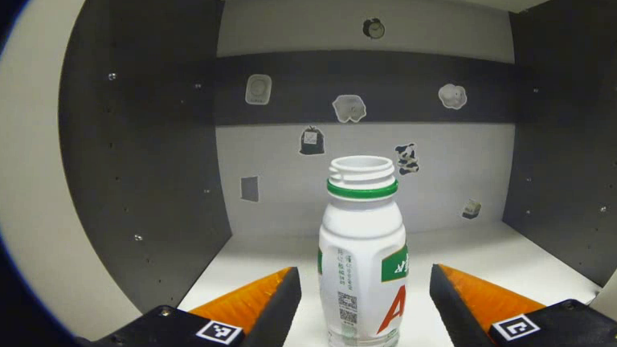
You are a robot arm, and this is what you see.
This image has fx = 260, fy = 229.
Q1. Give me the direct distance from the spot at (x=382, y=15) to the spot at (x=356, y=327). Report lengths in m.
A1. approx. 0.407 meters

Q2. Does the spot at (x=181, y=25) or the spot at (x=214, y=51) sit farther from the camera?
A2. the spot at (x=214, y=51)

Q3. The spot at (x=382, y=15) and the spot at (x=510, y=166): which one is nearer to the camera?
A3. the spot at (x=382, y=15)

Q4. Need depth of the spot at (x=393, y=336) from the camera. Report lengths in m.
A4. approx. 0.159 meters

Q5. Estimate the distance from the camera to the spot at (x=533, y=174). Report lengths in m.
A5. approx. 0.281 meters

